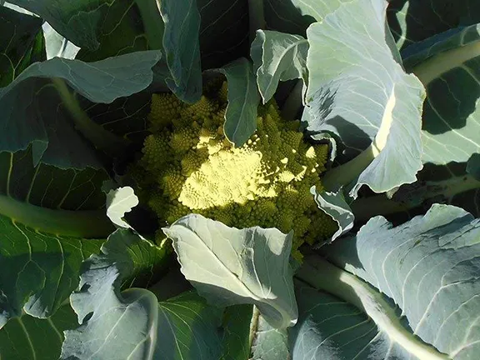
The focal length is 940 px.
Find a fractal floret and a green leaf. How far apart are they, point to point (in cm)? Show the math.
Fractal floret: pixel (232, 168), depth ≈ 77.7 cm
Green leaf: pixel (237, 266), depth ≈ 69.5 cm
Gap in the image plane ≈ 7.3 cm
Depth gap = 77.7 - 69.5 = 8.2 cm
Total distance = √(gap in the image plane² + depth gap²) = √(7.3² + 8.2²) = 11.0 cm
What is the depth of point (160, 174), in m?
0.808
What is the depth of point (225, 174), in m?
0.778
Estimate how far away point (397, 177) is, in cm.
73.6
